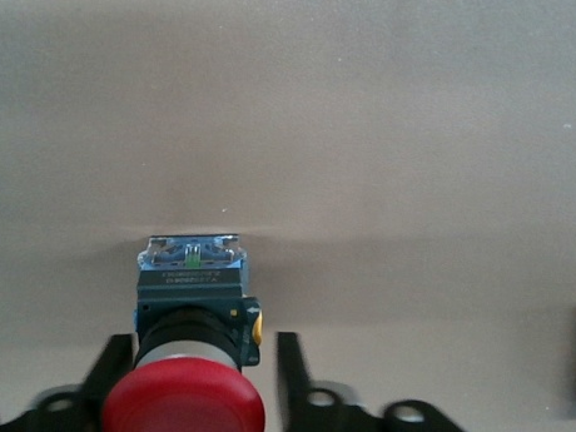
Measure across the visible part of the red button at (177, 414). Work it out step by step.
True size ≈ 4.0 cm
Opposite edges: (103, 414), (263, 414)
Apparent size = 263 - 103 = 160 px
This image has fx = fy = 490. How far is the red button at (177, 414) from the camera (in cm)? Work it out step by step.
Depth = focal length × true size / apparent size = 490 × 4.0 / 160 = 12.2 cm
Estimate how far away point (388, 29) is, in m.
0.161
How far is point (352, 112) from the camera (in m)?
0.170
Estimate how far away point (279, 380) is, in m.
0.144
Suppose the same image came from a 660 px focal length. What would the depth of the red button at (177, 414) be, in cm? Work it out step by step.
Depth = focal length × true size / apparent size = 660 × 4.0 / 160 = 16.5 cm
